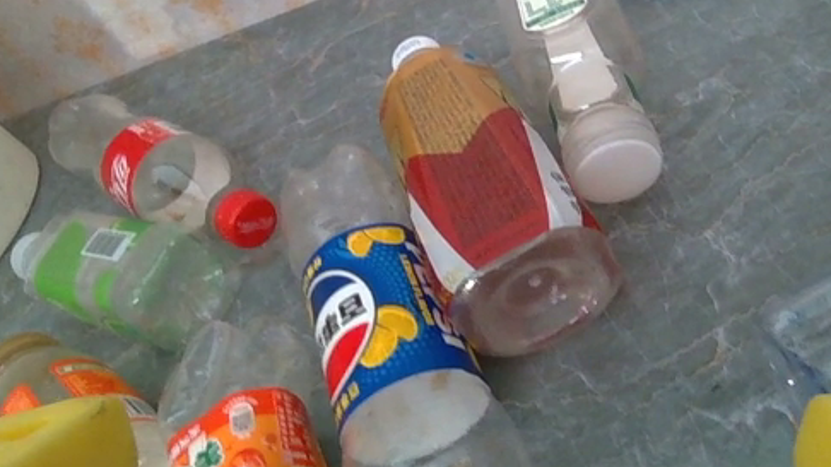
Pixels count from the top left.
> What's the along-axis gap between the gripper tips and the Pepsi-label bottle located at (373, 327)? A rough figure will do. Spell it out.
thirteen centimetres
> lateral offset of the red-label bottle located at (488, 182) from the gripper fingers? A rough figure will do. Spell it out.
one centimetre right
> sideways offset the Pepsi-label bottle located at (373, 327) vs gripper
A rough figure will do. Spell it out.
three centimetres left
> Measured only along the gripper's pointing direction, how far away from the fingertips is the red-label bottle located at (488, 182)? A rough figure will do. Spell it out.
sixteen centimetres
